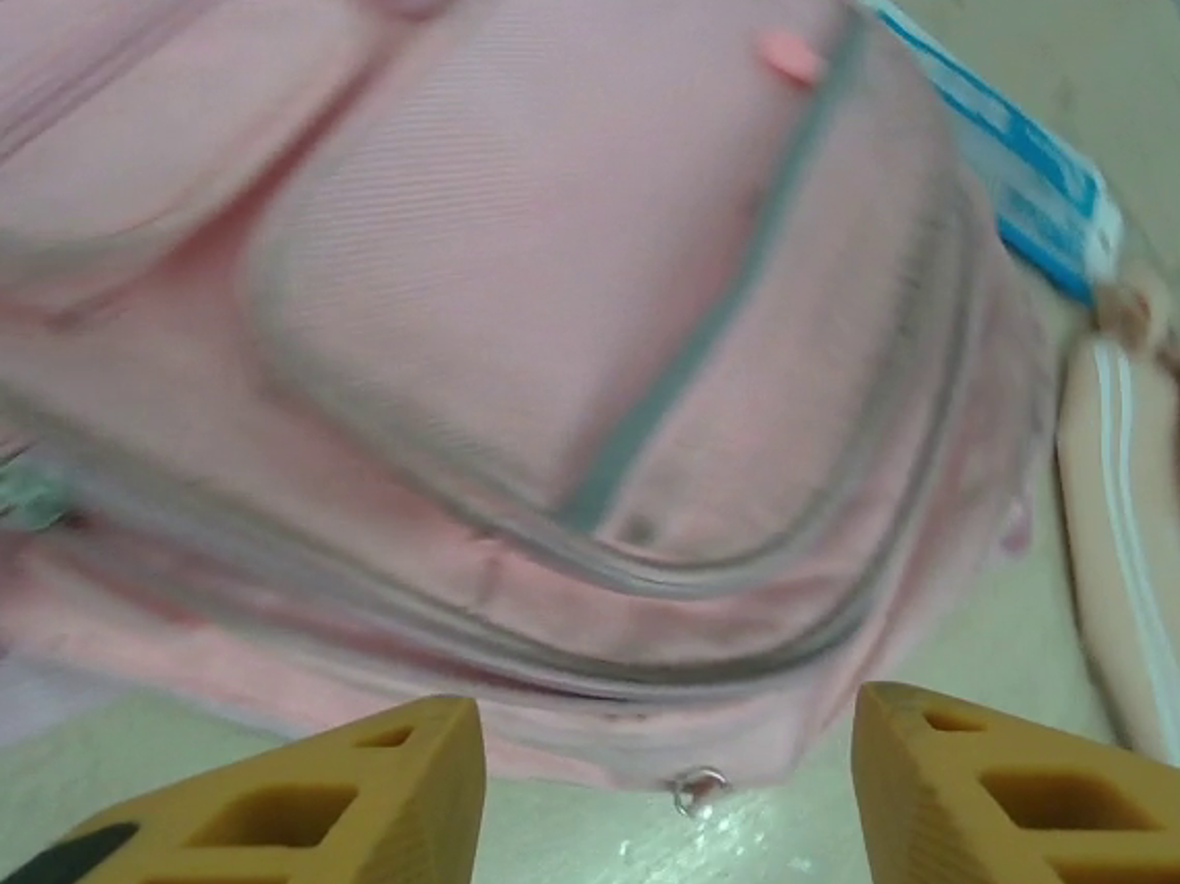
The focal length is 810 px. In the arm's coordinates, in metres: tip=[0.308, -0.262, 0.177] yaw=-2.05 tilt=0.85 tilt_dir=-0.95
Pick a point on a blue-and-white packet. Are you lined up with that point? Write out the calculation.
Blue-and-white packet: at (1015, 164)
Where the gripper would land, going straight down: (493, 704)
Gap right in the image: about 0.272 m
Gap up in the image: about 0.251 m
Image right, in the arm's axes = (cos(yaw), sin(yaw)) = (cos(-2.05), sin(-2.05)) = (-0.461, -0.887)
Image up, in the arm's axes = (-sin(yaw), cos(yaw)) = (0.887, -0.461)
Move = gap right * image right + gap up * image up = 0.272 * (-0.461, -0.887) + 0.251 * (0.887, -0.461) = (0.097, -0.357) m
Target = tip + move = (0.308, -0.262) + (0.097, -0.357) = (0.405, -0.619) m
Distance to move = sqrt(0.097^2 + (-0.357)^2) = 0.370 m
Lined up (within 0.02 m)? 0.370 >= 0.02, so no
